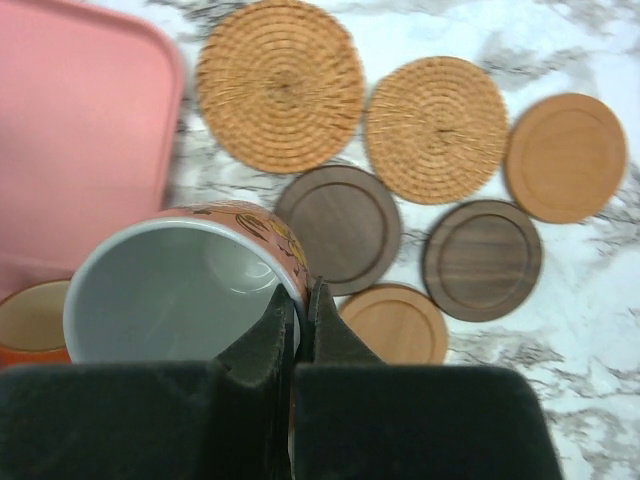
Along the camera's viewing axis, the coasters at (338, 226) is 26.7cm out.
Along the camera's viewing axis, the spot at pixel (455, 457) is 2.9cm out.
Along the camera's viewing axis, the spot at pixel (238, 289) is 20.6cm out.
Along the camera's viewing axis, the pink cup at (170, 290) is 17.5cm out.
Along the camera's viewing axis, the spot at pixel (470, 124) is 26.4cm out.
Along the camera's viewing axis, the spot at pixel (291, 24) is 24.5cm out.
